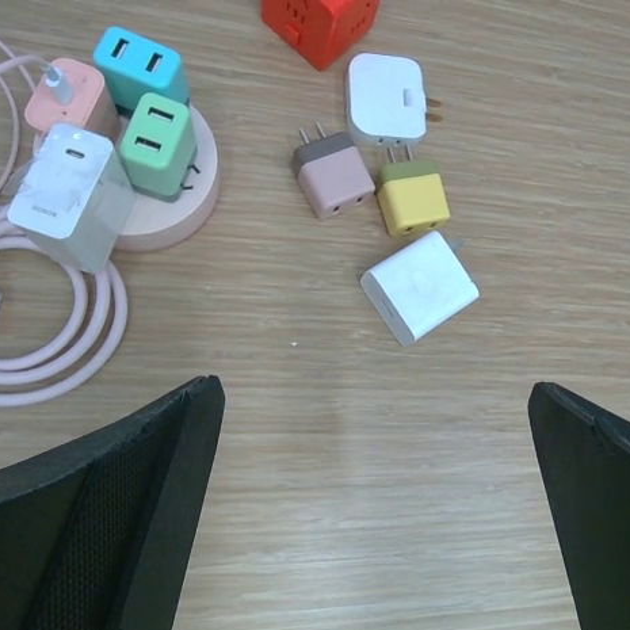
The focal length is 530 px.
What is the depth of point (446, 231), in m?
0.384
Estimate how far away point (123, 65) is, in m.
0.272
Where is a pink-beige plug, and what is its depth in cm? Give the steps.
Pixel: (329, 170)
Edge pixels: (315, 140), (349, 208)
Size in pixels = sqrt((349 - 315)^2 + (208 - 140)^2) = 76 px
True size ≈ 4.8 cm
Depth = focal length * true size / size in pixels = 530 * 4.8 / 76 = 33.5 cm
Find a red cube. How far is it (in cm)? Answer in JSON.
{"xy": [321, 27], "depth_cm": 34.6}
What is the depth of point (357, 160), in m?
0.347
